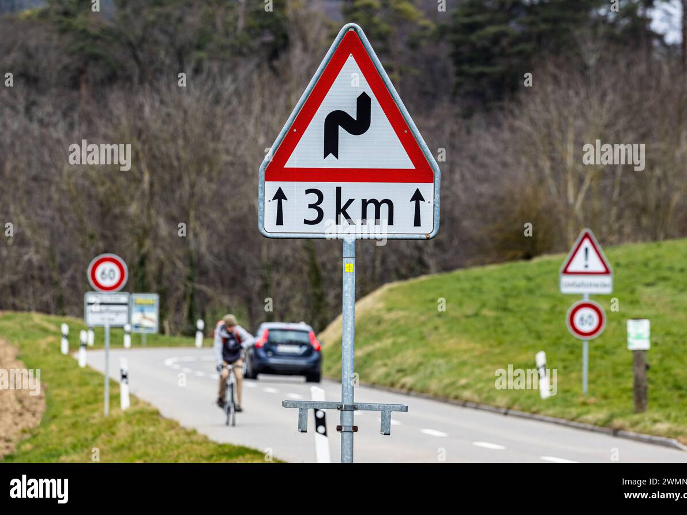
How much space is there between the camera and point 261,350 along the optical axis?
1214 inches

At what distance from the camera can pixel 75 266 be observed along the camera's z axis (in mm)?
64831

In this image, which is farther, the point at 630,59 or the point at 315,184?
the point at 630,59

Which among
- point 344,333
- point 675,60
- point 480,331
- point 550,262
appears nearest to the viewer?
point 344,333

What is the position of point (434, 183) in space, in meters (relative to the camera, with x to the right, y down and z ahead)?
(0.35, -0.28, 4.75)

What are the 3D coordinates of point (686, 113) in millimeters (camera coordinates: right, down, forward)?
(14491, -6075, 52201)

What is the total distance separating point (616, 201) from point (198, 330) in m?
19.4

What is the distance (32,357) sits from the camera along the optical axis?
37.3 metres

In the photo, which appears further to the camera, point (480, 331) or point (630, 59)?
point (630, 59)

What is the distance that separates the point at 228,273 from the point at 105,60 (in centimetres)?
1352

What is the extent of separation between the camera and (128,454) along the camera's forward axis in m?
14.0

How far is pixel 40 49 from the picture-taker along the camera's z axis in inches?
2622

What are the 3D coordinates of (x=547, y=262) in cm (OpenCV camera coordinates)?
(681, 17, 4131)

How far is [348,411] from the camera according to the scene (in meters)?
4.50

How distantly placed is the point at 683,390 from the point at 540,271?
60.8ft

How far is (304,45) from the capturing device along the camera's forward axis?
2306 inches

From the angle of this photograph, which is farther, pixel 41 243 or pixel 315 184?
pixel 41 243

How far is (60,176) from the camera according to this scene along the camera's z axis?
62177 mm

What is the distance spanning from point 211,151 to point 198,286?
698 centimetres

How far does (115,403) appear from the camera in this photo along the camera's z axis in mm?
21525

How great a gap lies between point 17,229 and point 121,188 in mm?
6407

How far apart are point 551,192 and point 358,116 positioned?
160 ft

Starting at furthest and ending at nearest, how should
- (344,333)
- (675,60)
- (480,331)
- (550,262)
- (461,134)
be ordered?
(461,134), (675,60), (550,262), (480,331), (344,333)
